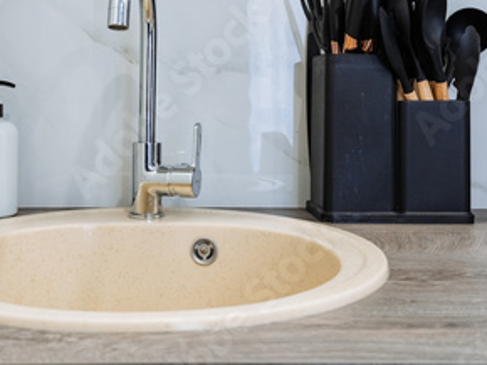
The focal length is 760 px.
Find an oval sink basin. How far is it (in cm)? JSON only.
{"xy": [140, 269], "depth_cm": 96.3}
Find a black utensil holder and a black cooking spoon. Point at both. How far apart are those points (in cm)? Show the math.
Black utensil holder: pixel (383, 148), depth ≈ 98.5 cm
Black cooking spoon: pixel (407, 41), depth ≈ 97.0 cm
Offset across the image ≈ 14.1 cm
Depth offset = 98.5 − 97.0 = 1.5 cm
Distance = √(offset across the image² + depth offset²) = √(14.1² + 1.5²) = 14.2 cm
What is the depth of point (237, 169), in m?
1.09
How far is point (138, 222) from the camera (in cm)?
96.9
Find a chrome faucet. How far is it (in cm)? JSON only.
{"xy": [148, 148], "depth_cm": 98.9}
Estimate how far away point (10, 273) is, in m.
0.91
